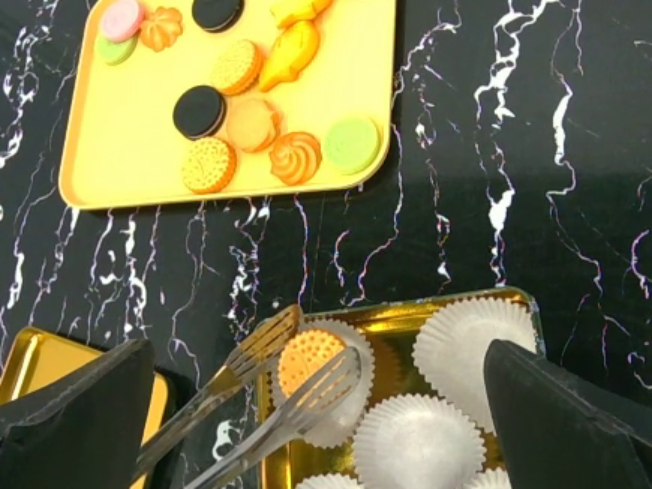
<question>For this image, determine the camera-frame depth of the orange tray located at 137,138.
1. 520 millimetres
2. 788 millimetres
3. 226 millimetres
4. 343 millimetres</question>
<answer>1</answer>
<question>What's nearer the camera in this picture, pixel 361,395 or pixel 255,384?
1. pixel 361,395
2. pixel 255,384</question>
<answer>1</answer>
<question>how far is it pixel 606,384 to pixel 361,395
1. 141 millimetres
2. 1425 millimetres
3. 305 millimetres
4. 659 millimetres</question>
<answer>1</answer>
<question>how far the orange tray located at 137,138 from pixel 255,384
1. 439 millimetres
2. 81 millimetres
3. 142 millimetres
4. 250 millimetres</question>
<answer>4</answer>
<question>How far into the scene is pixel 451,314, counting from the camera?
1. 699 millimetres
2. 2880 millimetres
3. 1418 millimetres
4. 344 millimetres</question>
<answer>4</answer>
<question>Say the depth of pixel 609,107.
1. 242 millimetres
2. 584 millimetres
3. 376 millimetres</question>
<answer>3</answer>
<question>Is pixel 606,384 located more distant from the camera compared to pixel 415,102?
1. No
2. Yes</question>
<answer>1</answer>
